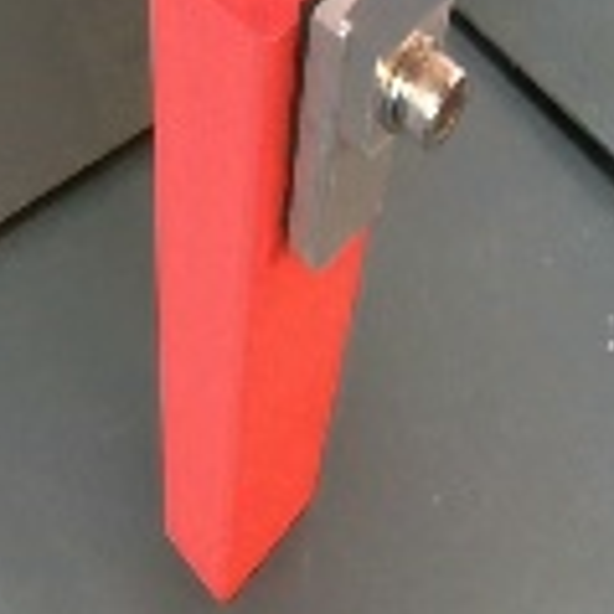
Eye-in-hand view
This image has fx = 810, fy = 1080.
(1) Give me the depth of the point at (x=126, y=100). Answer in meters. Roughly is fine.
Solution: 0.29 m
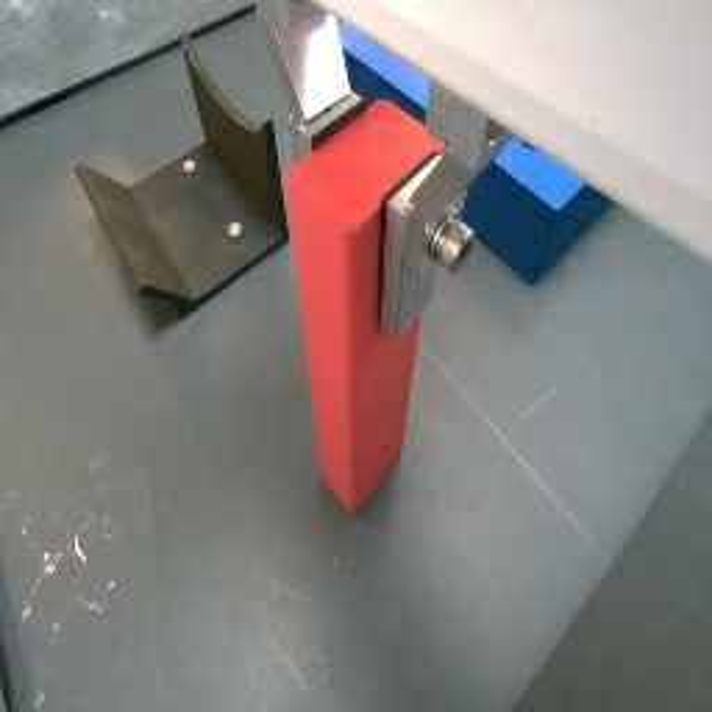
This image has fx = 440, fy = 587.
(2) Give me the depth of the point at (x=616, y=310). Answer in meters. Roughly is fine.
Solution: 0.28 m
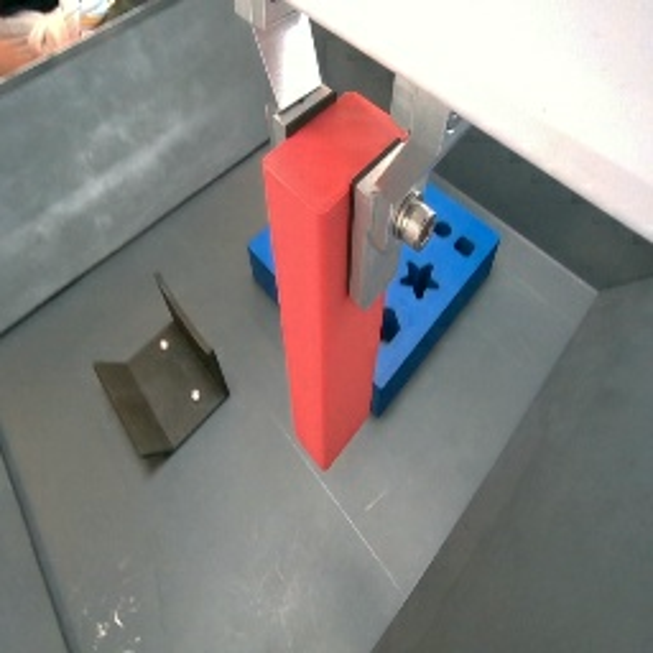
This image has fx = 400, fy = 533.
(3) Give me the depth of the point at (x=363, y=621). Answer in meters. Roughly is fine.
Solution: 0.36 m
